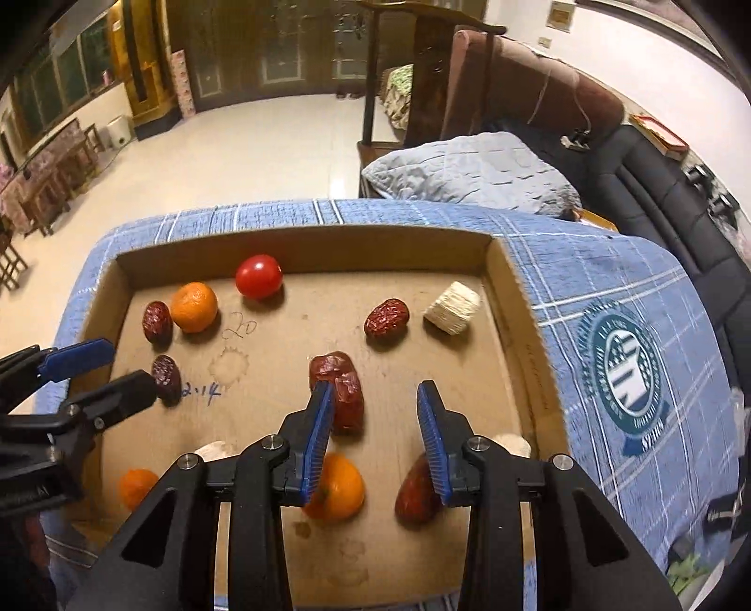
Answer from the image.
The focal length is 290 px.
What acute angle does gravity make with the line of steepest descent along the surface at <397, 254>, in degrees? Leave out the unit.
17

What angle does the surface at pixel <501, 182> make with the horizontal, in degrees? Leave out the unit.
3

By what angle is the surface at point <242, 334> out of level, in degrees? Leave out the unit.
2

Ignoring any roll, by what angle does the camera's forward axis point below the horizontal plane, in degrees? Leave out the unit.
60

